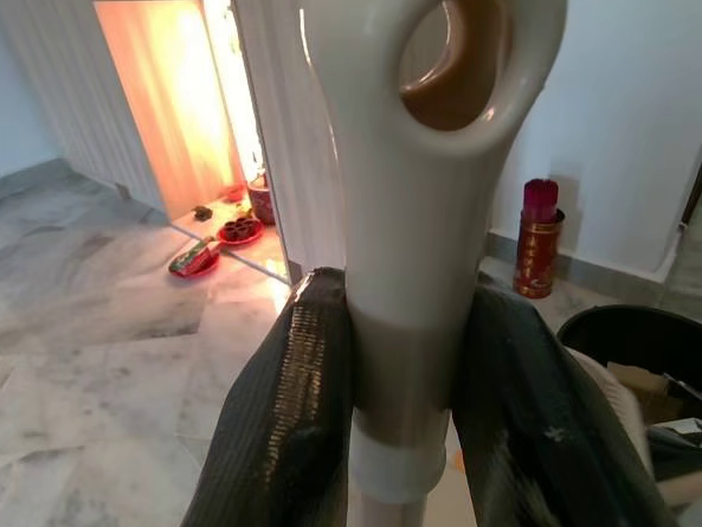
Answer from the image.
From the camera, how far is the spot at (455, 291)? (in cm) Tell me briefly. The spot at (455, 291) sits about 7.2 centimeters away.
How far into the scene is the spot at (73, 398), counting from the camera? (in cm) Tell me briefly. It's roughly 114.3 centimeters from the lens.
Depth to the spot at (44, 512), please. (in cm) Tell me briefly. It's about 92.8 centimeters away.
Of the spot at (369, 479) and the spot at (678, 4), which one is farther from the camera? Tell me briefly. The spot at (678, 4) is further away.
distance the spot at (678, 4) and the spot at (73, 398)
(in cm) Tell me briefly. roughly 150.1 centimeters
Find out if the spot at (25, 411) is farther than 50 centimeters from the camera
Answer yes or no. yes
